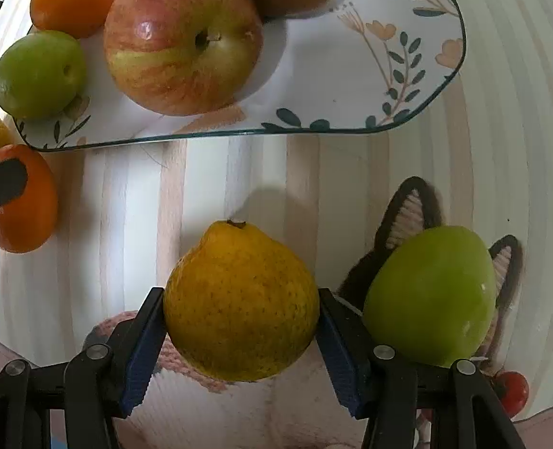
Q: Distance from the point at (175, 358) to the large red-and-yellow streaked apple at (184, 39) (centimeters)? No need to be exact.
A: It's about 15 cm.
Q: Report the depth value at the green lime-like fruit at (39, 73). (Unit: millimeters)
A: I'd say 97 mm.
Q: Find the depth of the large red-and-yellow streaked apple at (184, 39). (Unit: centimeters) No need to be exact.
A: About 8 cm from the camera.
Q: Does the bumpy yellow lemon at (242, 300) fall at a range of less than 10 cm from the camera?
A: Yes.
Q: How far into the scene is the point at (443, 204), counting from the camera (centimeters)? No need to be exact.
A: Looks like 13 cm.
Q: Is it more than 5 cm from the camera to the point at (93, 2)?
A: Yes.
